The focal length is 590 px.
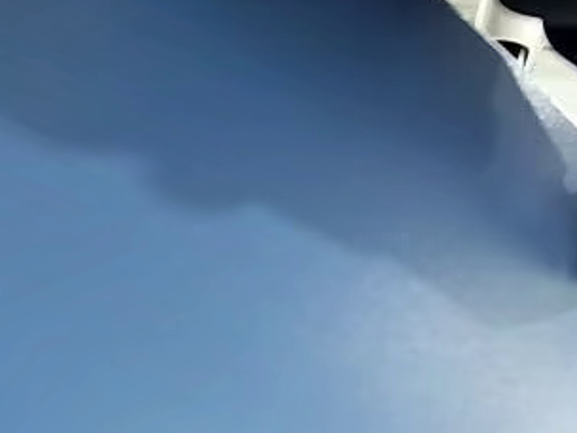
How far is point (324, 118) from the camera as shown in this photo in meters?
0.082

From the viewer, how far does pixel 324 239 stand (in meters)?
0.086

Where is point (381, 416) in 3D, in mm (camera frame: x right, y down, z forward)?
(15, 34, 96)

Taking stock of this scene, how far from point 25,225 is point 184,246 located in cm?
1.7

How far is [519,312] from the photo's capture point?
0.107m

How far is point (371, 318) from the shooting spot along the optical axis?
0.302 ft

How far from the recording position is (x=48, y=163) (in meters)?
0.067

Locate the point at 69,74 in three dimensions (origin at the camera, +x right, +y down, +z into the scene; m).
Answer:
(-0.023, -0.015, 0.067)

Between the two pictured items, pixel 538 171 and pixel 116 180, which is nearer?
pixel 116 180

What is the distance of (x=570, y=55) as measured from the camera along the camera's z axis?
2.82 inches

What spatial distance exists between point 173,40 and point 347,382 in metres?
0.056

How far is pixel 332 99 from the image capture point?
3.25 inches

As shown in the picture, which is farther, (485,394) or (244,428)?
(485,394)

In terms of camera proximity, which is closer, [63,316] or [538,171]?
[63,316]

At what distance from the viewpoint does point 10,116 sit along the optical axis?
0.065 meters

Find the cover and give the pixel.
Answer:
(129, 316)

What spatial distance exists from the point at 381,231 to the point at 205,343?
0.031 meters
